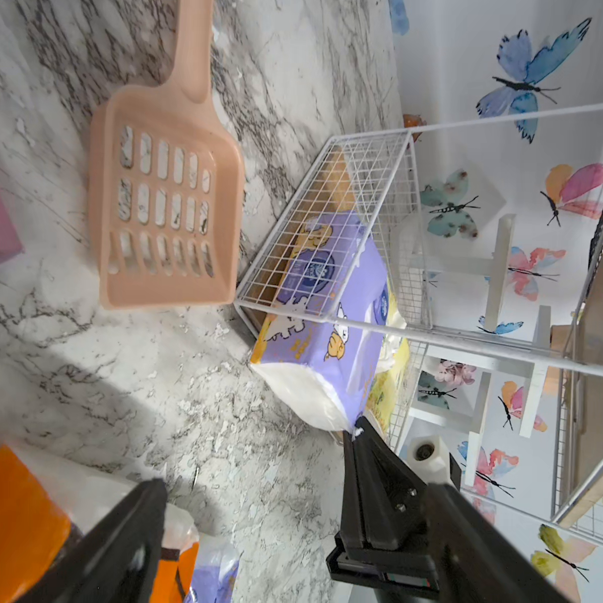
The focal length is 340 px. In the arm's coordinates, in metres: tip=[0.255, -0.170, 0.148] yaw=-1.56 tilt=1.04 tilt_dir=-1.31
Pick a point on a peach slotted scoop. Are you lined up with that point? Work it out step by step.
Peach slotted scoop: pixel (164, 152)
Spot straight below the gripper: (55, 382)
Offset right in the image ≈ 0.068 m
Offset up in the image ≈ 0.103 m
Image right, in the arm's axes = (cos(yaw), sin(yaw)) = (cos(-1.56), sin(-1.56)) = (0.011, -1.000)
Image up, in the arm's axes = (-sin(yaw), cos(yaw)) = (1.000, 0.011)
Move = offset right * image right + offset up * image up = 0.068 * (0.011, -1.000) + 0.103 * (1.000, 0.011) = (0.104, -0.067) m
Target = tip + move = (0.255, -0.170) + (0.104, -0.067) = (0.359, -0.237) m
Distance to move = sqrt(0.104^2 + (-0.067)^2) = 0.124 m
Lined up (within 0.02 m)? 0.124 >= 0.02, so no
